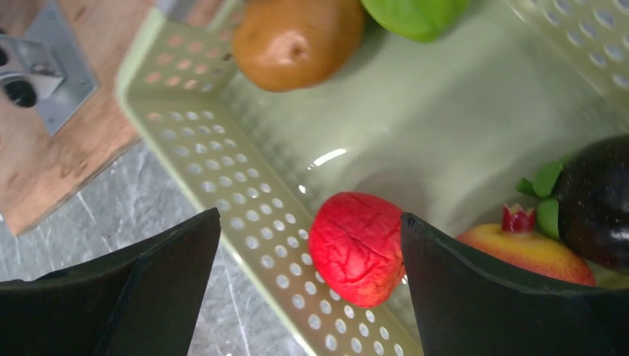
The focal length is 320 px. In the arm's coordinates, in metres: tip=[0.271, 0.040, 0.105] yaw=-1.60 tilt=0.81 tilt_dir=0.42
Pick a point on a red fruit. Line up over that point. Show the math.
Red fruit: at (354, 231)
Where the gripper would land: (345, 195)
Error right in the picture ≈ 0.010 m
Error up in the picture ≈ -0.017 m
Picture right, in the arm's axes = (cos(yaw), sin(yaw)) = (cos(-1.60), sin(-1.60)) = (-0.029, -1.000)
Picture up, in the arm's axes = (-sin(yaw), cos(yaw)) = (1.000, -0.029)
Move = error right × picture right + error up × picture up = 0.010 × (-0.029, -1.000) + (-0.017) × (1.000, -0.029) = (-0.017, -0.010) m
Target = tip + move = (0.271, 0.040) + (-0.017, -0.010) = (0.254, 0.030) m
Distance to move = √((-0.017)² + (-0.010)²) = 0.01972 m
Lined up before the move (within 0.02 m)? 0.01972 < 0.02, so yes
